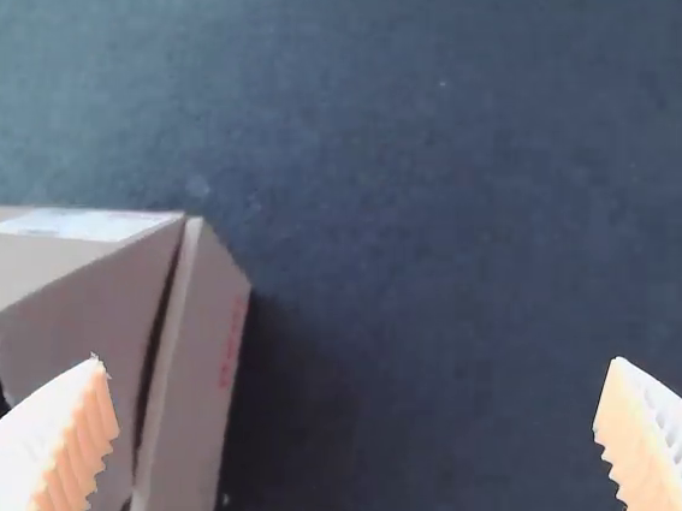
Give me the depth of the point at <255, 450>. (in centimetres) 30.7 centimetres
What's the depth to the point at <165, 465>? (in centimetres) 24.2 centimetres
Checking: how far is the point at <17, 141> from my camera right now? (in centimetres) 39.1 centimetres
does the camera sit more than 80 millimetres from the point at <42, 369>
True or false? true
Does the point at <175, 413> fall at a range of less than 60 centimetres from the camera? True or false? true
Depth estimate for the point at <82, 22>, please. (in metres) 0.420 metres
